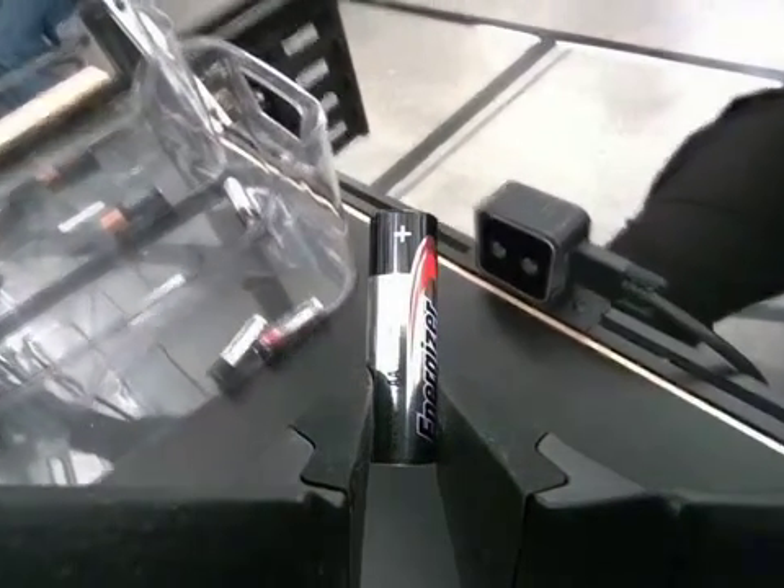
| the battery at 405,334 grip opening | 13 mm |
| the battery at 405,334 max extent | 50 mm |
